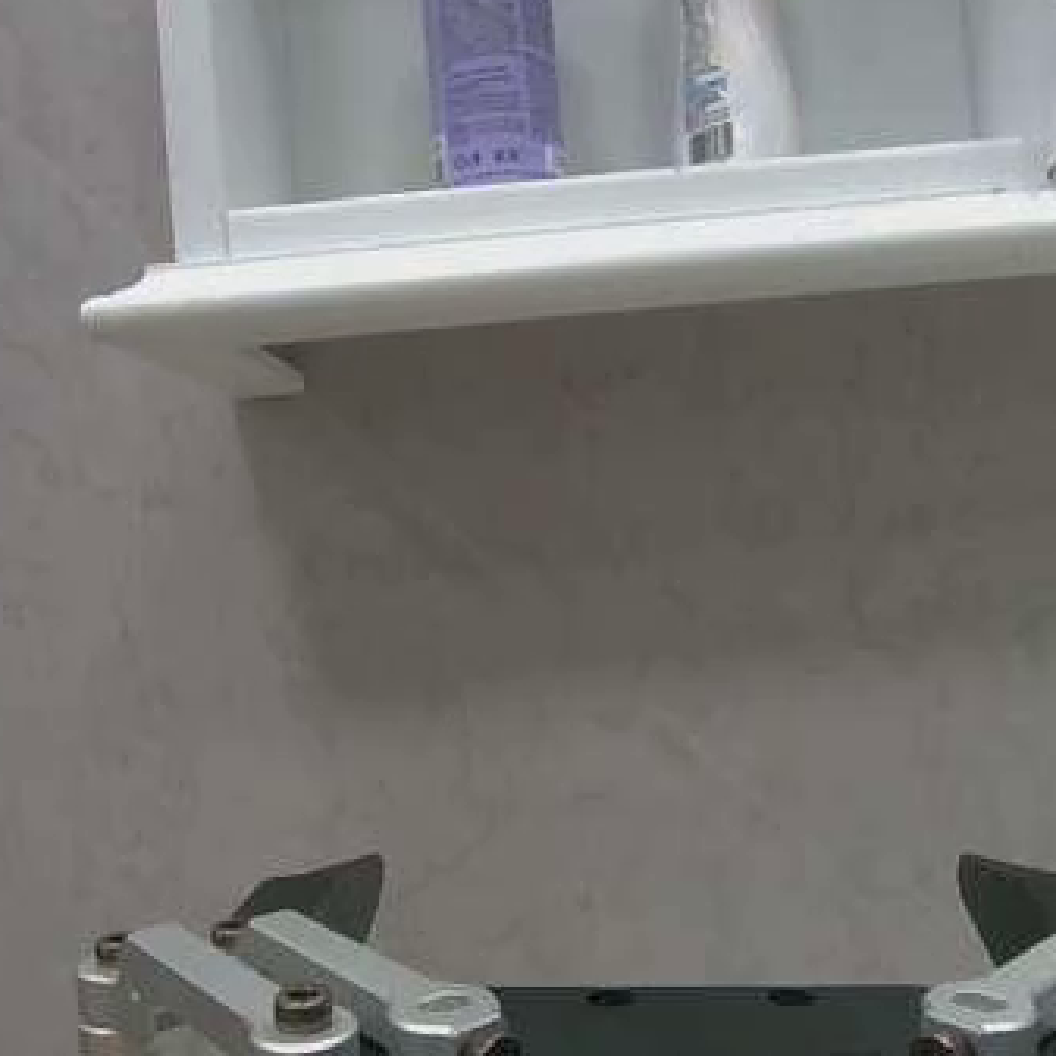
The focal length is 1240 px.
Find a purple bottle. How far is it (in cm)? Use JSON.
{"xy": [496, 117], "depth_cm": 40.9}
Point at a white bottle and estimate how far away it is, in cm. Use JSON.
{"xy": [734, 108], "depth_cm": 43.3}
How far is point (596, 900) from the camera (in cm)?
49.2
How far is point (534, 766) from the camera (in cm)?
49.3
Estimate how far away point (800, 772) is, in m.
0.489
